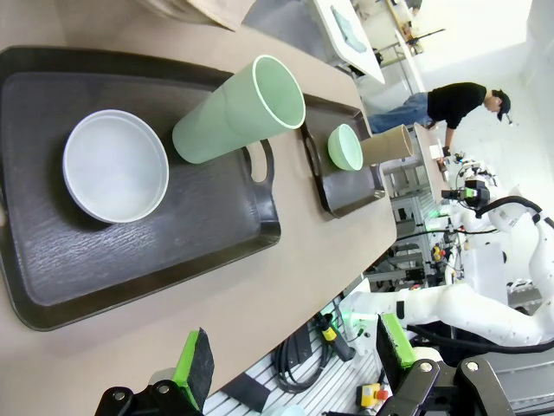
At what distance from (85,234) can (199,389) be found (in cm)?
25.4

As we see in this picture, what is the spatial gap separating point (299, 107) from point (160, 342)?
1.091ft

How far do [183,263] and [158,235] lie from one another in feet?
0.168

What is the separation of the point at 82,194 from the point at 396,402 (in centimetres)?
31.4

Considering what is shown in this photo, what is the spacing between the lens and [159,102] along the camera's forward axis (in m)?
0.401

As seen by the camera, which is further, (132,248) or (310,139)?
(310,139)

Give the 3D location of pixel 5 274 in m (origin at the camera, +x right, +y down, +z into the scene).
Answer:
(-0.240, 0.054, 0.206)

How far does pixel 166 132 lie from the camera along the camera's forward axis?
40.3cm

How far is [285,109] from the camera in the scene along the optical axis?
369 millimetres

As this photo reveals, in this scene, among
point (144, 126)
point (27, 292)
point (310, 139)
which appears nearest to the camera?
point (27, 292)

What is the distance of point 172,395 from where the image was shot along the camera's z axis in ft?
0.270

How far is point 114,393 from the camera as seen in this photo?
0.254ft

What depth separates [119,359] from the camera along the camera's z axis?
0.969ft

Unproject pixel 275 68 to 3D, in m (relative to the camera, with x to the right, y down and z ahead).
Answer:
(0.004, -0.176, 0.350)

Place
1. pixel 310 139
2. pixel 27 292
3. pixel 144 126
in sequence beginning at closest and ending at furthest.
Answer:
pixel 27 292 → pixel 144 126 → pixel 310 139

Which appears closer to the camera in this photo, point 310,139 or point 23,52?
point 23,52

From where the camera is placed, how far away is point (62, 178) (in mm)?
271

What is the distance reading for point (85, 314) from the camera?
0.880 ft

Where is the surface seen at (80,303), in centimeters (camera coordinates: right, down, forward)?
(-19.2, 8.9, 26.6)

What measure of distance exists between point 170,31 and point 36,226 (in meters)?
0.372

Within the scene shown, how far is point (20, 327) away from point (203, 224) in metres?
0.279

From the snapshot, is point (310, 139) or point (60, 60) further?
point (310, 139)

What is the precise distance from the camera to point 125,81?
353 millimetres
